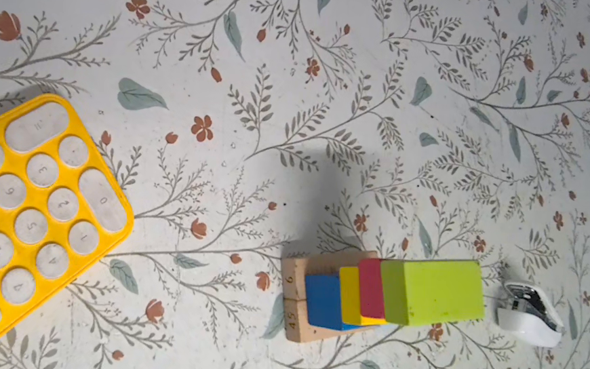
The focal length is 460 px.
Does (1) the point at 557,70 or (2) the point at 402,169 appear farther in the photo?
(1) the point at 557,70

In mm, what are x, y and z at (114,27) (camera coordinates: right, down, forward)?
(-109, -89, 259)

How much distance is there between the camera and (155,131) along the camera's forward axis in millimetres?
268

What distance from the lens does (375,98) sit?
15.55 inches

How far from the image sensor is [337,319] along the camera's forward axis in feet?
0.94

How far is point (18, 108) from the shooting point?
208 mm

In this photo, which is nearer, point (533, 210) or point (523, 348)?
point (523, 348)

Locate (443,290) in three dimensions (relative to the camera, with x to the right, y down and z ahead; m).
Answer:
(0.072, 0.052, 0.266)

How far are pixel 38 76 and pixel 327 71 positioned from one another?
21.4cm

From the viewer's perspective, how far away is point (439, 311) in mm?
262

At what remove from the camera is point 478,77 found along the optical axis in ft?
1.60

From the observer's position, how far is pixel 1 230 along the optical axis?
19.4cm

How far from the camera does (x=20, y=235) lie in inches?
7.80

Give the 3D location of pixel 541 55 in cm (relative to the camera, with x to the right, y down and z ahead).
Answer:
(24.4, -12.6, 56.2)

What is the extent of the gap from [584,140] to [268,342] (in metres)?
0.45

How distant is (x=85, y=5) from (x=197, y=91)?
0.08m

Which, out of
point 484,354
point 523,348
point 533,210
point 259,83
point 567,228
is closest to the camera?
point 259,83

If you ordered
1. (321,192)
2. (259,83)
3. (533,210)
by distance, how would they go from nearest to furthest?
(259,83), (321,192), (533,210)

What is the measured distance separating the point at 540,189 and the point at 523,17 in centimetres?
16.8

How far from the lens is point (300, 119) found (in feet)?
1.12

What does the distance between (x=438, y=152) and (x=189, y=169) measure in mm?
238

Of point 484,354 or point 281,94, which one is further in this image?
point 484,354

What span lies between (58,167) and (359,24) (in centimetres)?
26.9
